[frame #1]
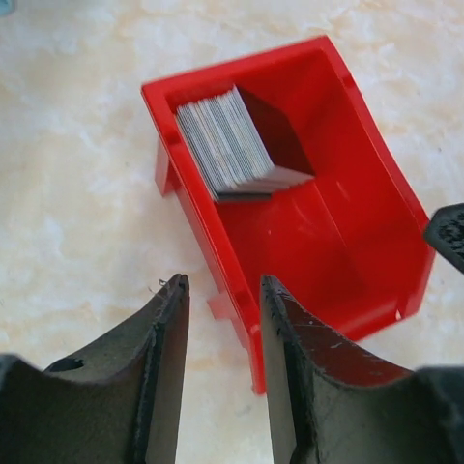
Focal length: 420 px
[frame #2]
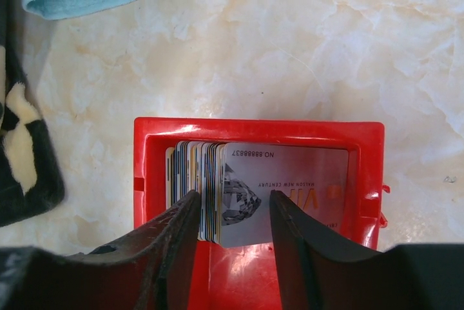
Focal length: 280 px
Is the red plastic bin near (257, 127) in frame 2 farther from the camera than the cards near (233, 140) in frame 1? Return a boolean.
false
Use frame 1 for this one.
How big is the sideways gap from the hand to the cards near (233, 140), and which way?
right 0.5 cm
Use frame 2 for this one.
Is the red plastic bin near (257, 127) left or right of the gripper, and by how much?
right 1.0 cm
